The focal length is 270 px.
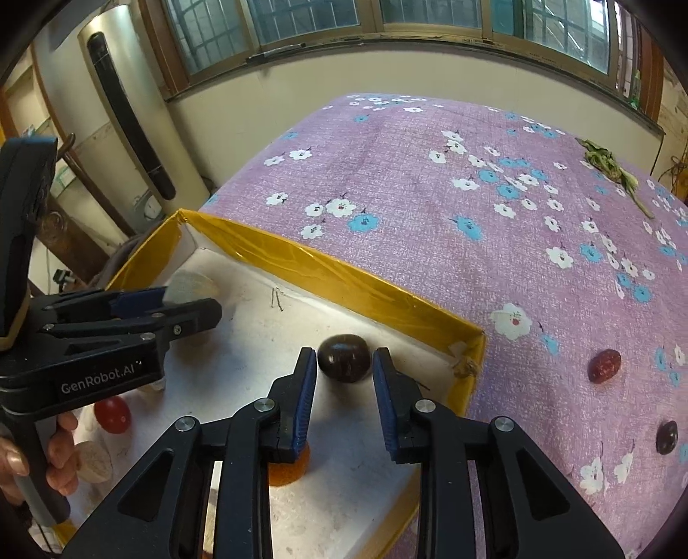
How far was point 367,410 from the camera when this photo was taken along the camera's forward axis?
124mm

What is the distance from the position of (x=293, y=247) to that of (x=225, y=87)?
1513 mm

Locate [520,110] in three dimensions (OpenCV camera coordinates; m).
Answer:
(0.693, -0.686, 0.676)

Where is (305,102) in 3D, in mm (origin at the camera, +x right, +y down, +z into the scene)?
(-171, -874, 1021)

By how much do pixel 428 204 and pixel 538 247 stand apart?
0.099 metres

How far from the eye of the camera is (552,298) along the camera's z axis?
13.9 centimetres

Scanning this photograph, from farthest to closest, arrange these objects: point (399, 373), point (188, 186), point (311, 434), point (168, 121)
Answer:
point (188, 186) → point (168, 121) → point (311, 434) → point (399, 373)

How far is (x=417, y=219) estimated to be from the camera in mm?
197

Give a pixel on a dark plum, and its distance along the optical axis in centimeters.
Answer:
[345, 358], 12.0 centimeters

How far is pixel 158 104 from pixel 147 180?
0.514 metres

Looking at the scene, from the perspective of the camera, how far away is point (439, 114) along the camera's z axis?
301mm

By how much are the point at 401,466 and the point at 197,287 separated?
153 mm

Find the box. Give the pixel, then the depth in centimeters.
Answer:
(344, 275), 13.1 centimeters

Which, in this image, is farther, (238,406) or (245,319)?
(245,319)

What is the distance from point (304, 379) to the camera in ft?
0.308

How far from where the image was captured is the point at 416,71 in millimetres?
743

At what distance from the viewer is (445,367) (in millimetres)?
130

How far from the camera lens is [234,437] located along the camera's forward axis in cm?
6.2

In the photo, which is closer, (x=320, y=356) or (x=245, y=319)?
(x=320, y=356)
